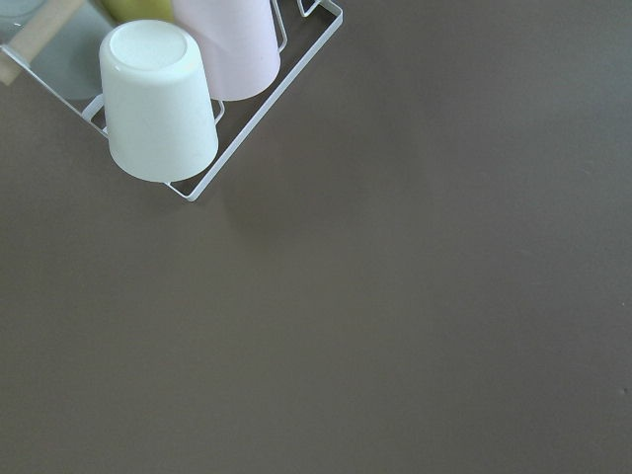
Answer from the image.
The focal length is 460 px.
**Estimate the true distance between the spot at pixel (535, 132) and the spot at pixel (513, 295). Answer in millimetres.**
148 mm.

**Please report the distance between the lens and the spot at pixel (137, 49). Answer in millimetres.**
263 mm.

**Checking: how far is the spot at pixel (535, 132) from my camera right now, in millimetres?**
410 mm.

**So how far away from us is the spot at pixel (50, 437) in this picture, in millimetres?**
378 mm.

**Find the distance between the spot at pixel (513, 295) and the camera. Answer in millimetres.**
389 mm.

**depth from camera for the spot at pixel (382, 59)
Answer in millimetres.**
424 mm.

